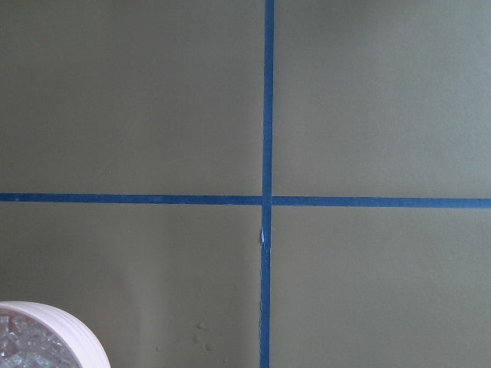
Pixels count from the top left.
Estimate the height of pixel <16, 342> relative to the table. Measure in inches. 1.6 inches
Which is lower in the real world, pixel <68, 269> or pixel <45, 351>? Pixel <68, 269>
